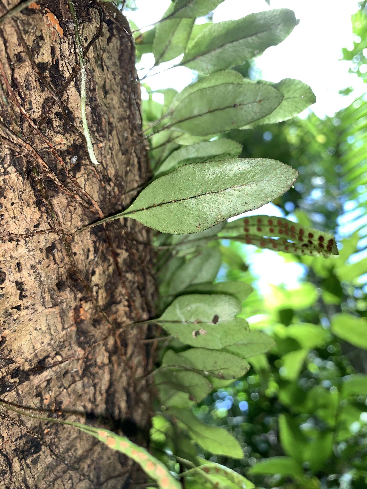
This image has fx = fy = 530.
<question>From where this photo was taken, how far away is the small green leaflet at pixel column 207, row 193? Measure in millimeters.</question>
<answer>The depth is 175mm.</answer>
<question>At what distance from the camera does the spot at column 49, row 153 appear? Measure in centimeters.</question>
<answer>It's roughly 17.9cm from the lens.</answer>
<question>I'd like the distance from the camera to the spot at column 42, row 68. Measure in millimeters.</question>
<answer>Maybe 175mm.</answer>
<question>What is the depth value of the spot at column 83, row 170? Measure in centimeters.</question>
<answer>Somewhere near 18.8cm.</answer>
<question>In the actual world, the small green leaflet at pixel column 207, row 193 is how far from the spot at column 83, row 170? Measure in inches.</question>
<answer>That's roughly 1.8in.</answer>
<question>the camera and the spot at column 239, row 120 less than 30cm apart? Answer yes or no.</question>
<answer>Yes</answer>
